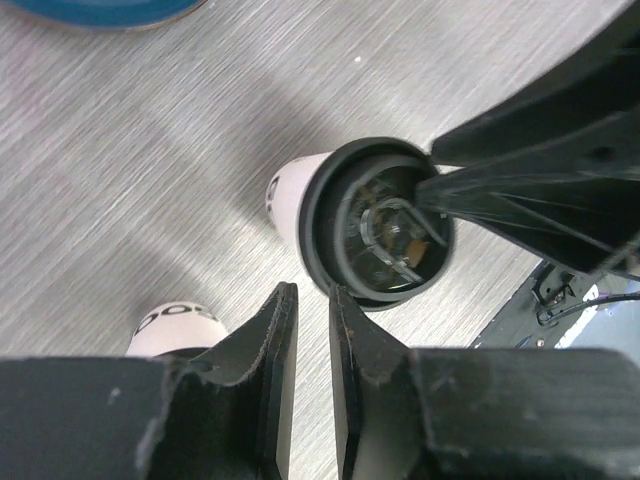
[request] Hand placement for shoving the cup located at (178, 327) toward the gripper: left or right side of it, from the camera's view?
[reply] left
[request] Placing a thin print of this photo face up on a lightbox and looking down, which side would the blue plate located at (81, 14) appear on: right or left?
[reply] left
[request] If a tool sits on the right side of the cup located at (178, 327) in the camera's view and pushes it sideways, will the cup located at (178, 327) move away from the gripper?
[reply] yes
